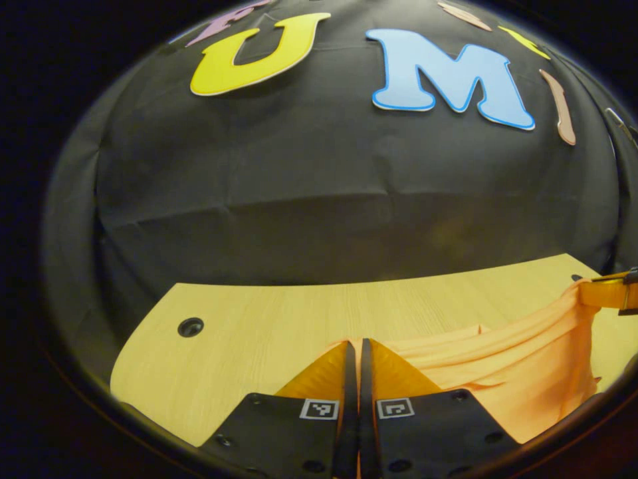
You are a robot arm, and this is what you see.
1. Distance of the wooden table located at column 250, row 326 from the lens? Answer in inches. Format: JSON
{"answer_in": 12.5}
2. I'm trying to figure out if the spot at pixel column 423, row 96 or the spot at pixel column 222, row 225 is closer to the camera. Which? Format: JSON
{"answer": "spot at pixel column 423, row 96"}
3. How far from the camera would you say the spot at pixel column 267, row 102 is? Answer in inches. Format: JSON
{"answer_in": 12.6}
4. How far does the spot at pixel column 510, row 307 lie from the point of view of this shot? Answer in inches. Format: JSON
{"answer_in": 9.8}
5. How far from the camera would you say the spot at pixel column 401, row 108 is? Answer in inches. Format: JSON
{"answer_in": 11.5}
6. Give me the range from the camera to the spot at pixel column 340, row 155. Answer in inches. Format: JSON
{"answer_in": 14.0}
7. Give an estimate of the distance between the spot at pixel column 222, row 225 and the wooden table located at column 250, row 326. Answer in inches. Format: JSON
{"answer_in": 9.4}
